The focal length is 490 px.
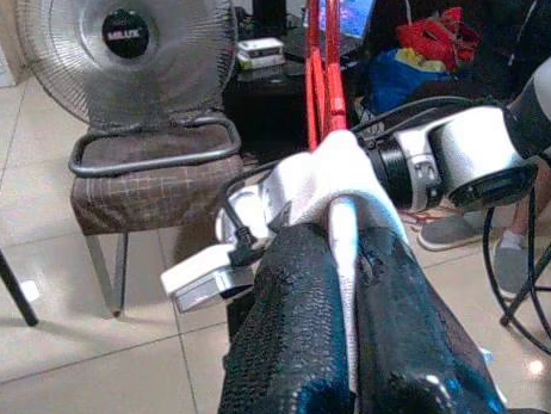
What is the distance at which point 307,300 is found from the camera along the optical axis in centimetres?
6.9

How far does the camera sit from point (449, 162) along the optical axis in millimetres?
336

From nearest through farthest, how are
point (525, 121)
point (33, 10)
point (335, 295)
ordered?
point (335, 295), point (525, 121), point (33, 10)

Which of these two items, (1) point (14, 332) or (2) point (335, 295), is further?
(1) point (14, 332)

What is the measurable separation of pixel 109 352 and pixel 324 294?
131.8 centimetres

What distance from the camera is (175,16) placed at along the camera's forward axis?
1.04 m

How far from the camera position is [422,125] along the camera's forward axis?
13.84 inches

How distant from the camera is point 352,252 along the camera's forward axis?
3.09 inches

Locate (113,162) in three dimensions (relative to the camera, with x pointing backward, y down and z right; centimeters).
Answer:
(-117.9, -10.6, -38.7)

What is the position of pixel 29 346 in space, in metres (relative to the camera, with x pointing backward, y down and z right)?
(-1.277, 0.360, -0.635)

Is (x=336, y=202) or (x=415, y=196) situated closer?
(x=336, y=202)

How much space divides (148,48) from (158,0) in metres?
0.10

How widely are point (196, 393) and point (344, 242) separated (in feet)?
3.90

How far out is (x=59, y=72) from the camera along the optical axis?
1067mm

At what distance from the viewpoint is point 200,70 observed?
1.16m

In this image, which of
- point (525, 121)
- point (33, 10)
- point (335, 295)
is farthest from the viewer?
point (33, 10)

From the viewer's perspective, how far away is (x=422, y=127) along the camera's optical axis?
0.35 metres

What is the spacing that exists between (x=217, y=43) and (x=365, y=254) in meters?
1.11

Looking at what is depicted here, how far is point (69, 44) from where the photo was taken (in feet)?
3.39

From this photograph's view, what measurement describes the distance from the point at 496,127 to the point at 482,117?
0.01m

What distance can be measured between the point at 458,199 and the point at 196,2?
2.860 feet

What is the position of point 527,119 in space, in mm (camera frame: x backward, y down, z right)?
(-311, -57, 165)
